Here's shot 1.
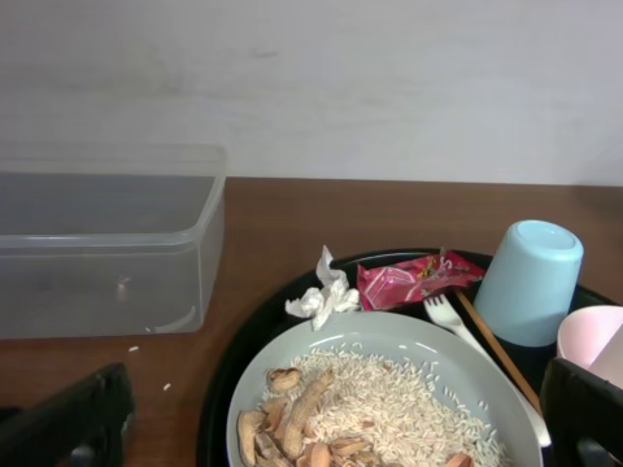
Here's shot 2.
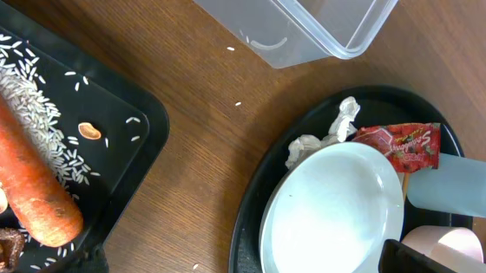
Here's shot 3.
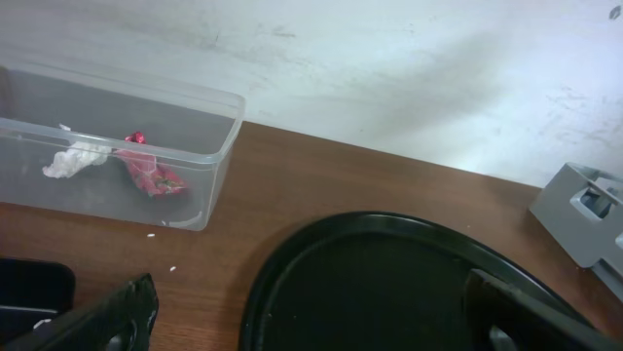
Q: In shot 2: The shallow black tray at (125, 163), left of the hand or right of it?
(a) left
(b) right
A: (a) left
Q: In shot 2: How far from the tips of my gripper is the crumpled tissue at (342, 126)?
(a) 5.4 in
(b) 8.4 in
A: (b) 8.4 in
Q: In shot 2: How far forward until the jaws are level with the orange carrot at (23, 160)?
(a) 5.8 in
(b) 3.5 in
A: (b) 3.5 in
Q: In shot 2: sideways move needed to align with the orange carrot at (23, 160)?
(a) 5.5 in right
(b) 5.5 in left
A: (b) 5.5 in left
